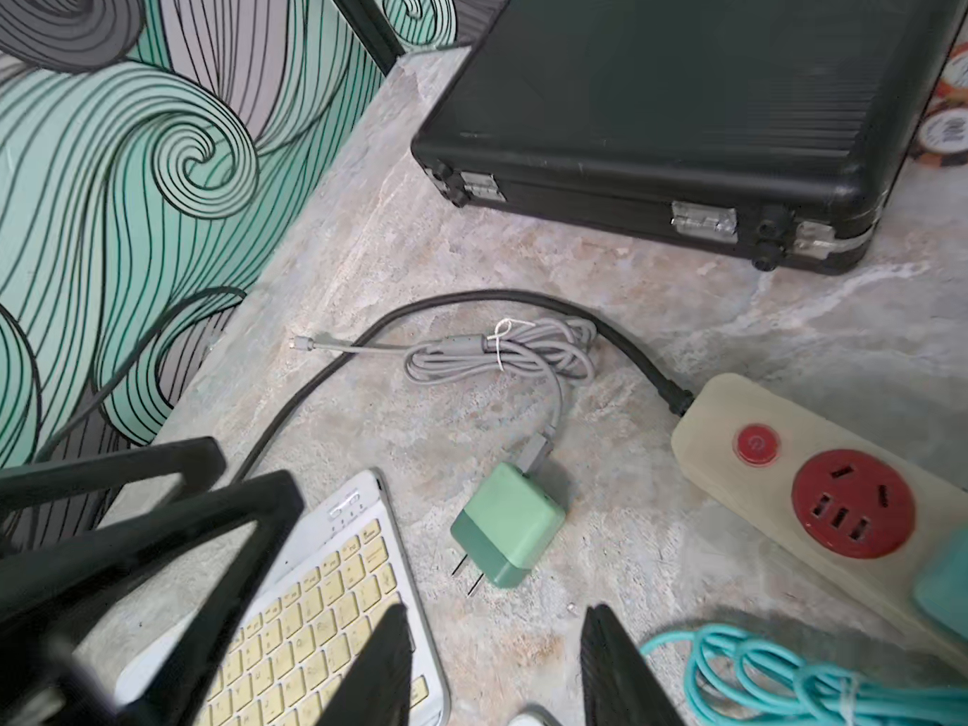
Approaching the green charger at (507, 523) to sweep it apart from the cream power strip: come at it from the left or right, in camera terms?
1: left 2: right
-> 2
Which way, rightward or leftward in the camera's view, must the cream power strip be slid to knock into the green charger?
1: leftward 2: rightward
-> 1
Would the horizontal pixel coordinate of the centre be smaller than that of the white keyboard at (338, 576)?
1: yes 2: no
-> 2
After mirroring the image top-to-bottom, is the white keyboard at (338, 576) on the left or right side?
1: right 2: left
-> 2
